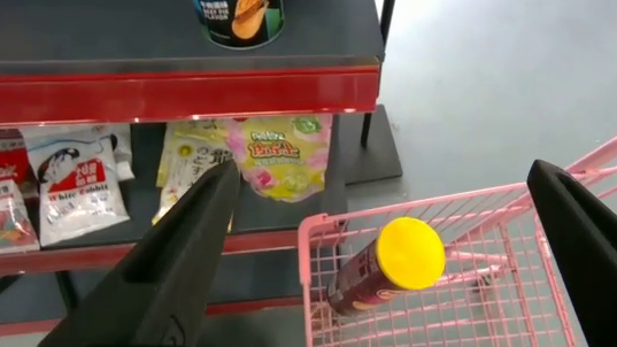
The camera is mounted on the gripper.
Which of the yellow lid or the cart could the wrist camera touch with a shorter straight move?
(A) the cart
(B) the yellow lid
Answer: (B)
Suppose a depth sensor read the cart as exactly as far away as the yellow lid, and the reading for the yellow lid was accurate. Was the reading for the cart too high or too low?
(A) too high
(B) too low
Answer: (B)
